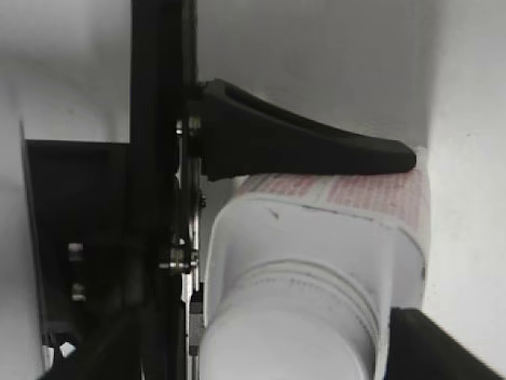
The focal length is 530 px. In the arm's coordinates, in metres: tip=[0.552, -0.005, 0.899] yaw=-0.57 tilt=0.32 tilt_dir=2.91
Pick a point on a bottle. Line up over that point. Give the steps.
Bottle: pixel (314, 256)
Going straight down, the gripper lands at: (264, 350)
Gap right in the picture ≈ 0.007 m
Gap up in the picture ≈ 0.015 m
Picture right, in the arm's axes = (cos(yaw), sin(yaw)) = (cos(-0.57), sin(-0.57)) = (0.842, -0.540)
Picture up, in the arm's axes = (-sin(yaw), cos(yaw)) = (0.540, 0.842)
Move = gap right · picture right + gap up · picture up = 0.007 · (0.842, -0.540) + 0.015 · (0.540, 0.842) = (0.014, 0.009) m
Target = tip + move = (0.552, -0.005) + (0.014, 0.009) = (0.566, 0.004) m
Length of the move = √(0.014² + 0.009²) = 0.017 m
Already lined up (within 0.02 m)? 0.017 < 0.02, so yes
